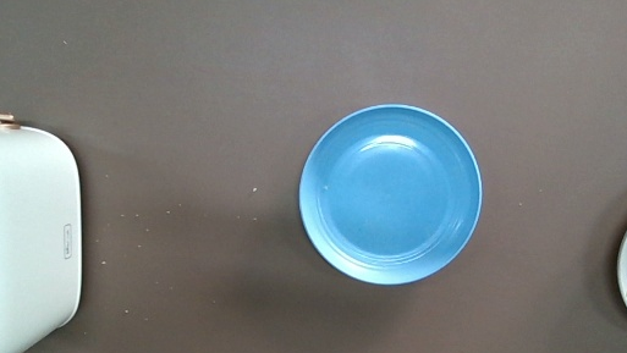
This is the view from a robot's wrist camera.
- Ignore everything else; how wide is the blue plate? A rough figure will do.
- About 20 cm, judging by the image.
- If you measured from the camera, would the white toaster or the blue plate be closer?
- Going with the white toaster.
